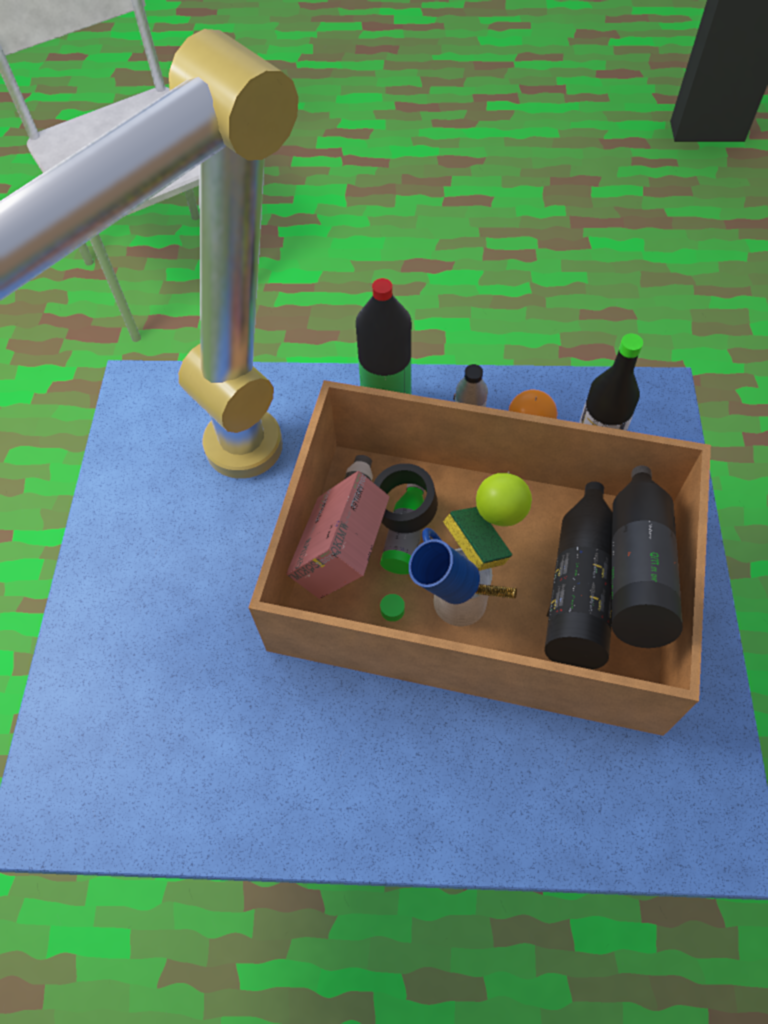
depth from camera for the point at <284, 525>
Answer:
1.21m
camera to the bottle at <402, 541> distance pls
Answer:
1.32m
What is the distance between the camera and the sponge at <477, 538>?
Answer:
1.22m
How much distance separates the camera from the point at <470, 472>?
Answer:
1.44m
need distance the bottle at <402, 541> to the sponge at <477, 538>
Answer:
0.14m
